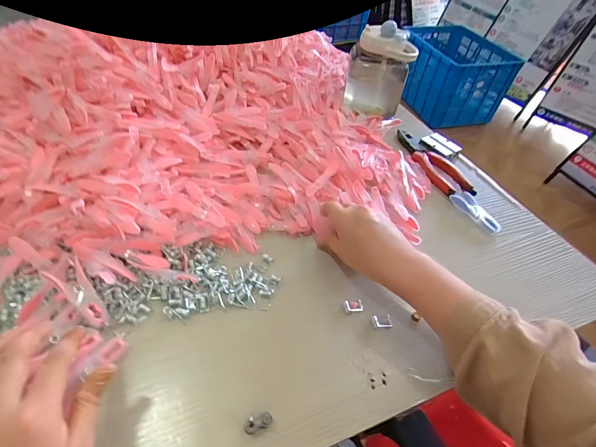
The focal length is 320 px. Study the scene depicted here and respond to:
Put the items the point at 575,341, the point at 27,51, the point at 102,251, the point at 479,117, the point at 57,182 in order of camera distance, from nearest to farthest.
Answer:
the point at 575,341 → the point at 102,251 → the point at 57,182 → the point at 27,51 → the point at 479,117

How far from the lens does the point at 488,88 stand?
7.126 feet

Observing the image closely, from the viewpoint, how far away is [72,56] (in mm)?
470

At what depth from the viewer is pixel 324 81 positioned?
0.674 m

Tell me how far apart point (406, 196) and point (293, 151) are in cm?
18.8

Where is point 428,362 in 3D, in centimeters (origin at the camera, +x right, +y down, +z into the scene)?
(13.3, 14.1, 32.7)

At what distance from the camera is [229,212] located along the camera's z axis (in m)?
0.425

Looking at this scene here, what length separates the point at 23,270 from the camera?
0.358 meters

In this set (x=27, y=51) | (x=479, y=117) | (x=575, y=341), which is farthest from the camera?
(x=479, y=117)

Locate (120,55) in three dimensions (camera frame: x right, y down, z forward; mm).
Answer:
(-283, -268, 515)

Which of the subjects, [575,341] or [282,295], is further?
[282,295]

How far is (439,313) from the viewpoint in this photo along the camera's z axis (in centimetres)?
30.1

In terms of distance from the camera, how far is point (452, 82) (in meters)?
2.016

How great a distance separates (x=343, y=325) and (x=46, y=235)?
1.149ft

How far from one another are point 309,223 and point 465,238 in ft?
0.766

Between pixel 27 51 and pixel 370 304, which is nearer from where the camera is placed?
pixel 370 304

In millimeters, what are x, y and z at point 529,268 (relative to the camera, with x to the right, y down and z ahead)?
(304, 59, 425)

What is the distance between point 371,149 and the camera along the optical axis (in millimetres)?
550

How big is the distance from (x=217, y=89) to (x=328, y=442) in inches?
20.70

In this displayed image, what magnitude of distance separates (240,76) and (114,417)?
538mm

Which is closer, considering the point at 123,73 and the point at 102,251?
the point at 102,251

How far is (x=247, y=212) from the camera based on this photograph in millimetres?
433

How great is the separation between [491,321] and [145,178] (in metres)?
0.408
